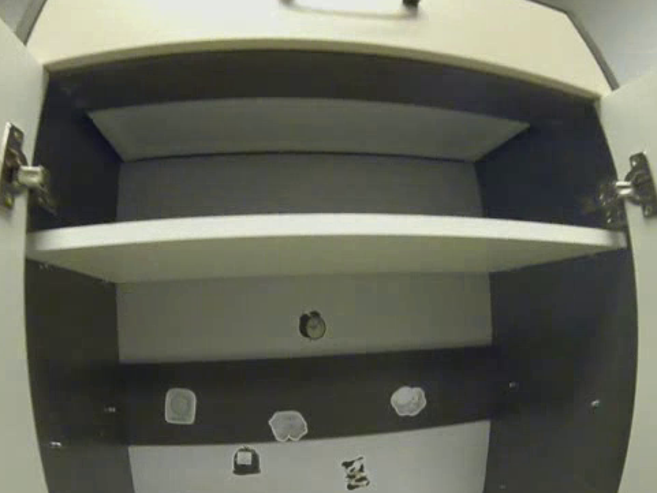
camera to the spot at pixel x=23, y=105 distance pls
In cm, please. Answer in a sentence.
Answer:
The camera sees the spot at pixel x=23, y=105 at a depth of 23.9 cm.
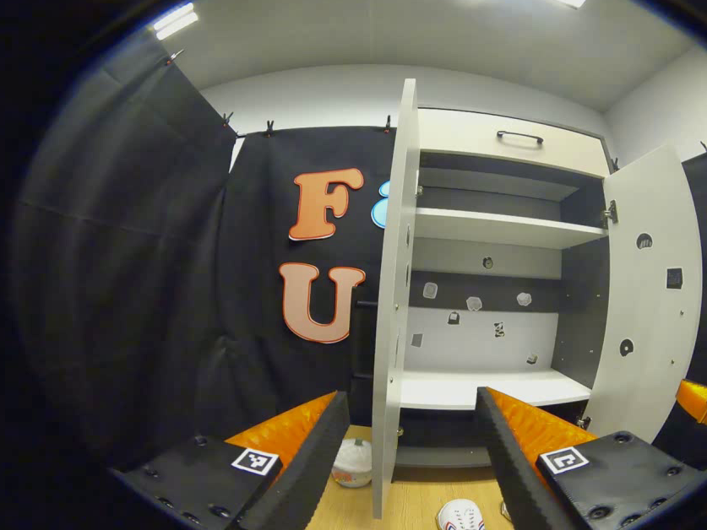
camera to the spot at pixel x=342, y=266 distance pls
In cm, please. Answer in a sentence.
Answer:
The camera sees the spot at pixel x=342, y=266 at a depth of 97.9 cm.
